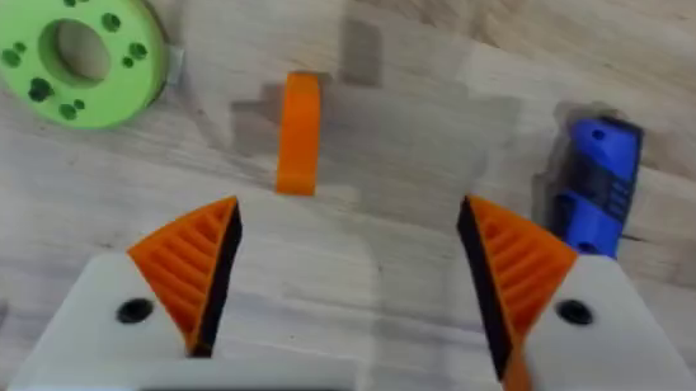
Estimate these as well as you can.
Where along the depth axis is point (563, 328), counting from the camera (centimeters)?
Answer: From the lens, point (563, 328) is about 10.9 centimeters away.
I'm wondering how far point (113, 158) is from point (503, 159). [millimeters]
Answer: Measured point to point, point (503, 159) and point (113, 158) are 266 millimeters apart.
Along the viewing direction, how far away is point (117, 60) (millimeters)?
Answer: From the lens, point (117, 60) is about 258 millimeters away.
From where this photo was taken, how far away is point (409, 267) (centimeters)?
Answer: From the lens, point (409, 267) is about 36.7 centimeters away.
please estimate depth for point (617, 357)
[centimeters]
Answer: The camera sees point (617, 357) at a depth of 10.1 centimeters.
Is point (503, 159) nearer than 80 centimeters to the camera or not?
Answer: yes
